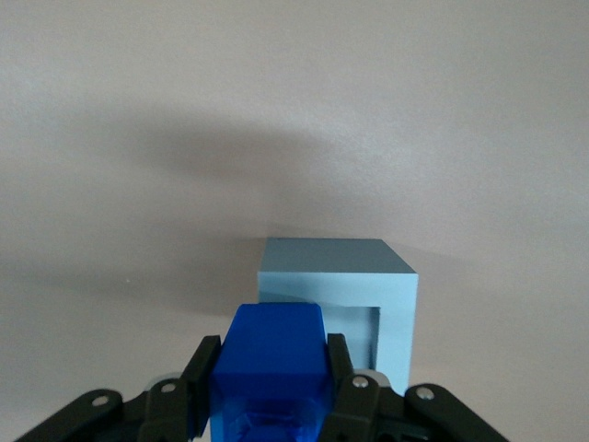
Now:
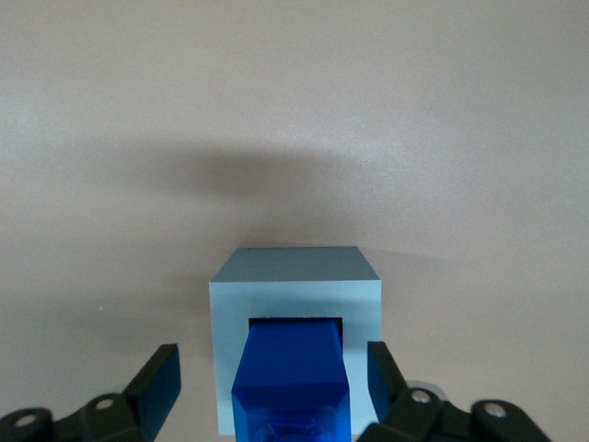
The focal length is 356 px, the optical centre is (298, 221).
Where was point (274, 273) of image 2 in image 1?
[315, 264]
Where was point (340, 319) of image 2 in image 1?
[376, 310]
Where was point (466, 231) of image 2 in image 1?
[483, 233]
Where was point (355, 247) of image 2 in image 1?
[381, 240]
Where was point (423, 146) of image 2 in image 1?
[452, 150]
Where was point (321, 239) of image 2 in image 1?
[348, 233]
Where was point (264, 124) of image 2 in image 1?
[302, 118]
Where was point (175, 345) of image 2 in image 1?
on the gripper
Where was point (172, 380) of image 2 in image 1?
on the gripper
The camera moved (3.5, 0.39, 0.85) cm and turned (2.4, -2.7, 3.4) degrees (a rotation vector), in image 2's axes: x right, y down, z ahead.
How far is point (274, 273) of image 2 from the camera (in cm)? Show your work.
Same point in image 1: (315, 264)
Lens distortion: small
Without the rotation = (315, 264) rotated by (-2.4, 2.7, -3.4) degrees = (335, 278)
Parallax in x = 335 - 274 = 61 px
Pixels from centre = 335 - 298 = 37 px
Depth = (focal length * move right - pixels from centre * move ahead) / parallax = (356 * 3.5 - 37 * 0.85) / 61 = (1246 - 31.45) / 61 = 1214.55 / 61 = 19.9 cm
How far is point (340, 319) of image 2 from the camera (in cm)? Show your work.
Same point in image 1: (376, 310)
Lens distortion: small
Without the rotation = (376, 310) rotated by (-2.4, 2.7, -3.4) degrees = (401, 322)
Parallax in x = 401 - 340 = 61 px
Pixels from centre = 401 - 298 = 103 px
Depth = (focal length * move right - pixels from centre * move ahead) / parallax = (356 * 3.5 - 103 * 0.85) / 61 = (1246 - 87.55) / 61 = 1158.45 / 61 = 19.0 cm
